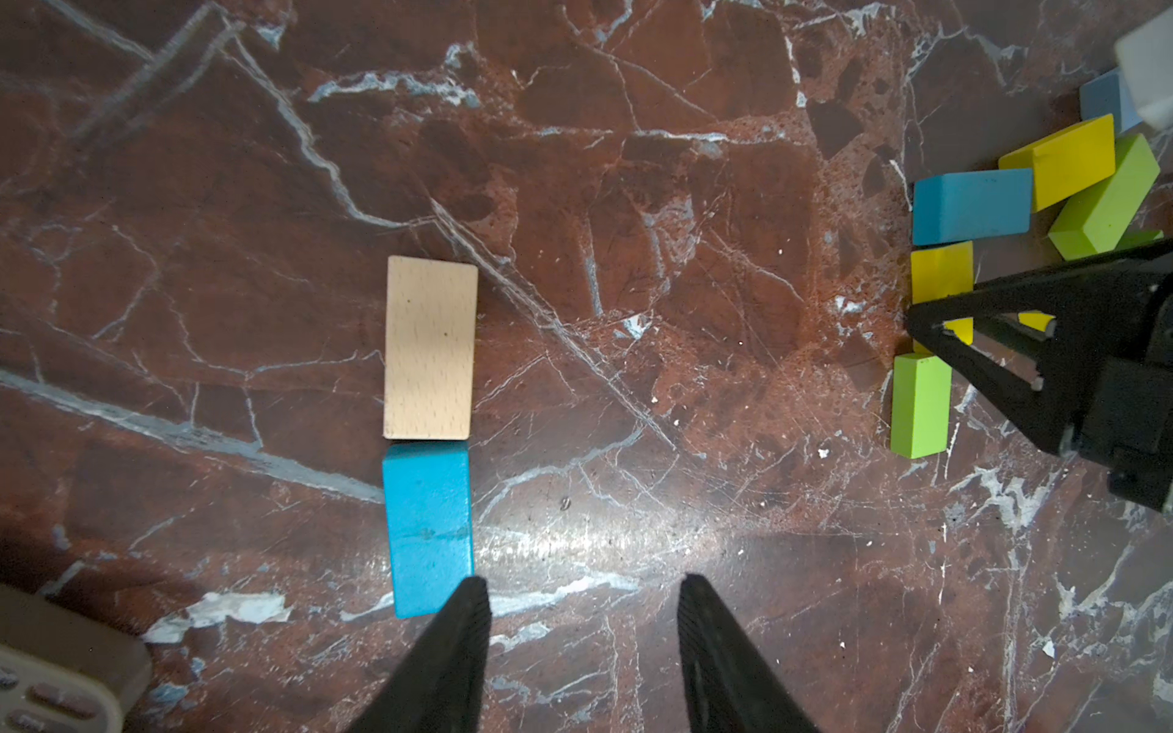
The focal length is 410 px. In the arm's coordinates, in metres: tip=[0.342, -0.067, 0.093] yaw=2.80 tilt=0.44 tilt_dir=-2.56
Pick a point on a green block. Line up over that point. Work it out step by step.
Green block: pixel (922, 375)
Spot straight below the gripper: (530, 467)
Gap right in the picture ≈ 0.198 m
Gap up in the picture ≈ 0.031 m
Picture right, in the arm's axes = (cos(yaw), sin(yaw)) = (cos(2.80), sin(2.80)) = (-0.942, 0.335)
Picture up, in the arm's axes = (-sin(yaw), cos(yaw)) = (-0.335, -0.942)
Move = gap right * picture right + gap up * picture up = 0.198 * (-0.942, 0.335) + 0.031 * (-0.335, -0.942) = (-0.197, 0.037) m
New position = tip + move = (0.342, -0.067) + (-0.197, 0.037) = (0.145, -0.030) m
Length of the move = sqrt((-0.197)^2 + 0.037^2) = 0.200 m
Lined up before moving (within 0.02 m)? 0.200 >= 0.02, so no
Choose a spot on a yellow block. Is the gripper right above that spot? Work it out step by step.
Yellow block: pixel (1069, 159)
Spot straight below the gripper: (530, 467)
Gap right in the picture ≈ 0.278 m
Gap up in the picture ≈ 0.134 m
Picture right, in the arm's axes = (cos(yaw), sin(yaw)) = (cos(2.80), sin(2.80)) = (-0.942, 0.335)
Picture up, in the arm's axes = (-sin(yaw), cos(yaw)) = (-0.335, -0.942)
Move = gap right * picture right + gap up * picture up = 0.278 * (-0.942, 0.335) + 0.134 * (-0.335, -0.942) = (-0.307, -0.033) m
New position = tip + move = (0.342, -0.067) + (-0.307, -0.033) = (0.035, -0.100) m
Length of the move = sqrt((-0.307)^2 + (-0.033)^2) = 0.309 m
Lined up (within 0.02 m)? 0.309 >= 0.02, so no
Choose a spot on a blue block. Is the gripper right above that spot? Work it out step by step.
Blue block: pixel (425, 469)
Spot straight below the gripper: (530, 467)
Gap right in the picture ≈ -0.040 m
Gap up in the picture ≈ 0.009 m
Picture right, in the arm's axes = (cos(yaw), sin(yaw)) = (cos(2.80), sin(2.80)) = (-0.942, 0.335)
Picture up, in the arm's axes = (-sin(yaw), cos(yaw)) = (-0.335, -0.942)
Move = gap right * picture right + gap up * picture up = -0.040 * (-0.942, 0.335) + 0.009 * (-0.335, -0.942) = (0.035, -0.022) m
New position = tip + move = (0.342, -0.067) + (0.035, -0.022) = (0.377, -0.089) m
Length of the move = sqrt(0.035^2 + (-0.022)^2) = 0.041 m
Lined up (within 0.02 m)? 0.041 >= 0.02, so no
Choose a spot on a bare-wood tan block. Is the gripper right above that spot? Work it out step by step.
Bare-wood tan block: pixel (429, 288)
Spot straight below the gripper: (530, 467)
Gap right in the picture ≈ -0.036 m
Gap up in the picture ≈ 0.069 m
Picture right, in the arm's axes = (cos(yaw), sin(yaw)) = (cos(2.80), sin(2.80)) = (-0.942, 0.335)
Picture up, in the arm's axes = (-sin(yaw), cos(yaw)) = (-0.335, -0.942)
Move = gap right * picture right + gap up * picture up = -0.036 * (-0.942, 0.335) + 0.069 * (-0.335, -0.942) = (0.011, -0.077) m
New position = tip + move = (0.342, -0.067) + (0.011, -0.077) = (0.353, -0.144) m
Length of the move = sqrt(0.011^2 + (-0.077)^2) = 0.078 m
Lined up (within 0.02 m)? 0.078 >= 0.02, so no
